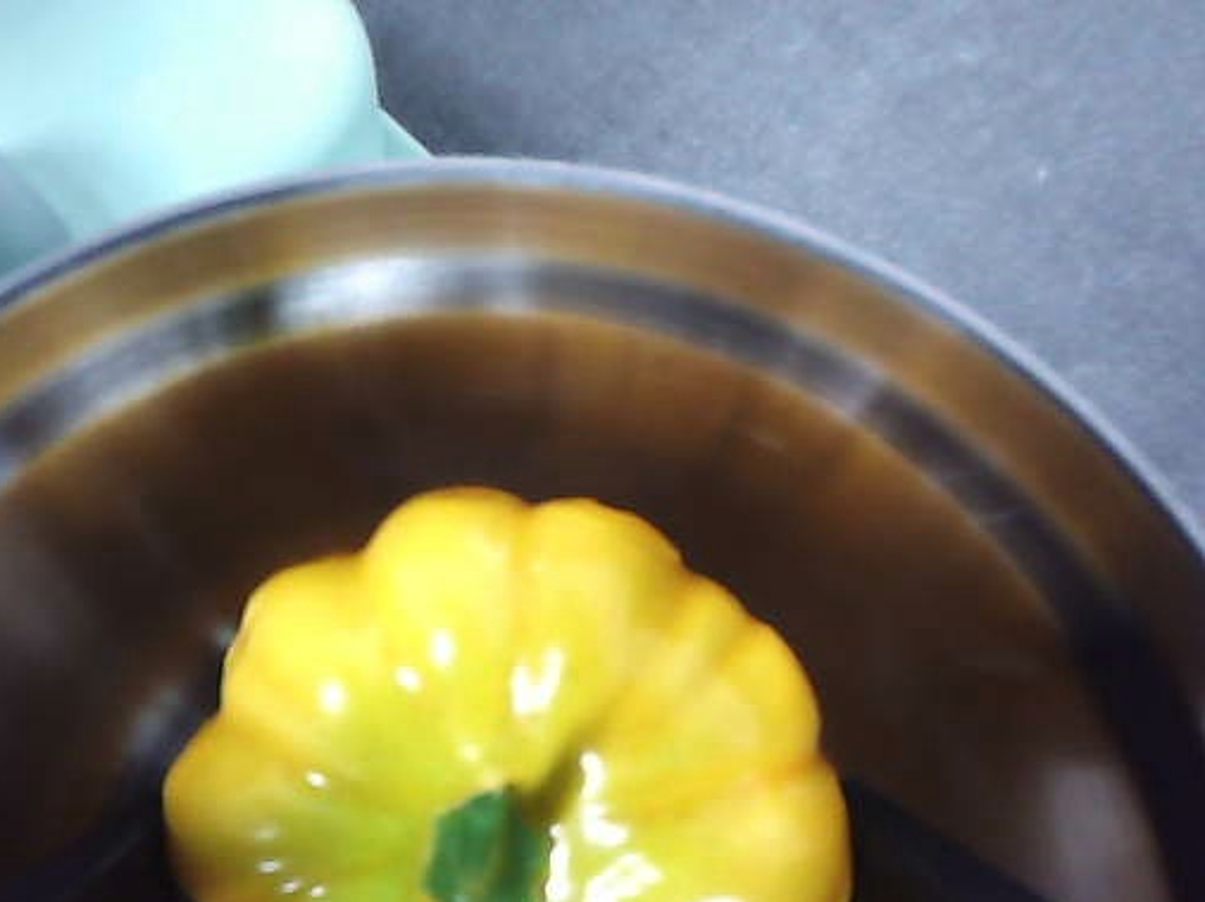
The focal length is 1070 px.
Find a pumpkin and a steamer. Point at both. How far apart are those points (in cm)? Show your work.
Pumpkin: at (506, 807), depth ~ 9.7 cm
Steamer: at (5, 574), depth ~ 11.2 cm
Offset across the image ~ 5.6 cm
Depth offset = 11.2 - 9.7 = 1.5 cm
Distance = sqrt(offset across the image**2 + depth offset**2) = sqrt(5.6**2 + 1.5**2) = 5.8 cm
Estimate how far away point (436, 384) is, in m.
0.12
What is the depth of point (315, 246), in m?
0.10
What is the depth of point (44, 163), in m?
0.16
